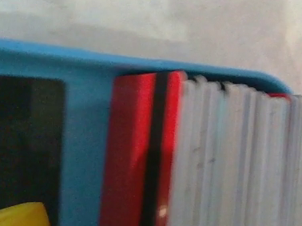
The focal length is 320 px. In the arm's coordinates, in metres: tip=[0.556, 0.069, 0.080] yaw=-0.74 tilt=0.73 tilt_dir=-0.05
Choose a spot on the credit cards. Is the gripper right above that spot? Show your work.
Credit cards: pixel (241, 180)
Where the gripper would land: (189, 218)
Error right in the image ≈ 0.022 m
Error up in the image ≈ 0.008 m
Image right, in the arm's axes = (cos(yaw), sin(yaw)) = (cos(-0.74), sin(-0.74)) = (0.738, -0.674)
Image up, in the arm's axes = (-sin(yaw), cos(yaw)) = (0.674, 0.738)
Move = error right × image right + error up × image up = 0.022 × (0.738, -0.674) + 0.008 × (0.674, 0.738) = (0.022, -0.009) m
Goal = tip + move = (0.556, 0.069) + (0.022, -0.009) = (0.578, 0.060) m
Distance to move = √(0.022² + (-0.009)²) = 0.024 m
Lined up (within 0.02 m)? 0.024 ≥ 0.02, so no
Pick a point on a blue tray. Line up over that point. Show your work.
Blue tray: pixel (86, 140)
Where the gripper would land: (189, 218)
Error right in the image ≈ -0.013 m
Error up in the image ≈ 0.019 m
Image right, in the arm's axes = (cos(yaw), sin(yaw)) = (cos(-0.74), sin(-0.74)) = (0.738, -0.674)
Image up, in the arm's axes = (-sin(yaw), cos(yaw)) = (0.674, 0.738)
Move = error right × image right + error up × image up = -0.013 × (0.738, -0.674) + 0.019 × (0.674, 0.738) = (0.003, 0.023) m
Goal = tip + move = (0.556, 0.069) + (0.003, 0.023) = (0.559, 0.092) m
Distance to move = √(0.003² + 0.023²) = 0.023 m
Lined up before moving (within 0.02 m)? 0.023 ≥ 0.02, so no
